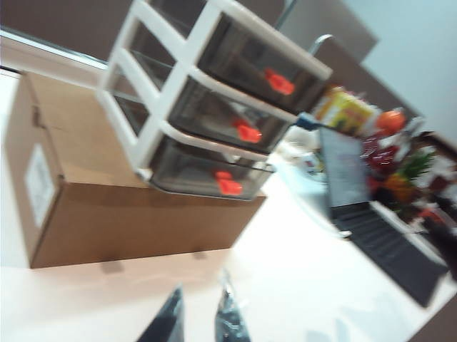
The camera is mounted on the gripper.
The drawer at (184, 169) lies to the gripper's left.
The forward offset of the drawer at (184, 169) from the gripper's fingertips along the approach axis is 0.185 m.
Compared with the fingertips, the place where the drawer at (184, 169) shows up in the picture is higher.
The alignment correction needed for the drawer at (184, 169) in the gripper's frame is 0.036 m to the left and 0.056 m down.
